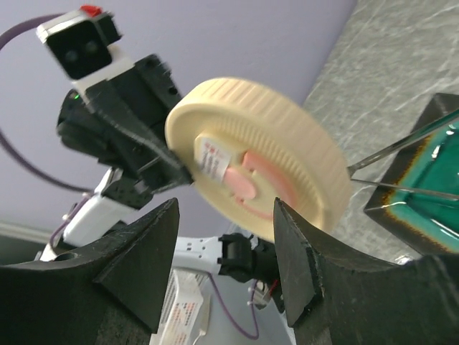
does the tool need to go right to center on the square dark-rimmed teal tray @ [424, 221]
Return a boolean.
True
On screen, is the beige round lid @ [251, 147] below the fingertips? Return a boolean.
False.
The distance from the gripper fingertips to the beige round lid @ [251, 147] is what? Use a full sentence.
The beige round lid @ [251, 147] lies roughly 34 mm from the fingertips.
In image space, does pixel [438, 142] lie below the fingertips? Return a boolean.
False.
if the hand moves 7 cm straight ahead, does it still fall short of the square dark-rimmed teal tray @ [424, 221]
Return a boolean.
True
